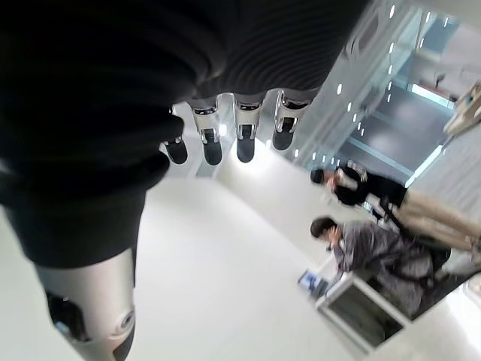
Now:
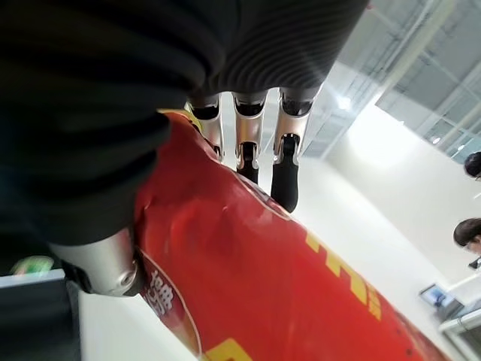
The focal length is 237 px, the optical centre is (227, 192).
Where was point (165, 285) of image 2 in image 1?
out of view
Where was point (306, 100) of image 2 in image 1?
on the gripper
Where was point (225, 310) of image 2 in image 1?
out of view
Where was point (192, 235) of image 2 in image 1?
out of view
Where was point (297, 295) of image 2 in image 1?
out of view
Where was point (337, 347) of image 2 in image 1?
out of view
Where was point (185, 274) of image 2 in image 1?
out of view
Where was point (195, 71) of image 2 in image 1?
on the gripper
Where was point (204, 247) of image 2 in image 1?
out of view
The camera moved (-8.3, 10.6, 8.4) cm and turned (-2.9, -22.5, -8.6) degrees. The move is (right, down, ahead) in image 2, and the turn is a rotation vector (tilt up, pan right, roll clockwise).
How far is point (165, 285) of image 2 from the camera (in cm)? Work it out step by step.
In image 1: out of view, so can't triangulate
Depth by eye ≈ 8.3 cm
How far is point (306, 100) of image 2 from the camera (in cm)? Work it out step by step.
In image 1: it moves with the camera, so can't triangulate
Depth by eye ≈ 11.0 cm
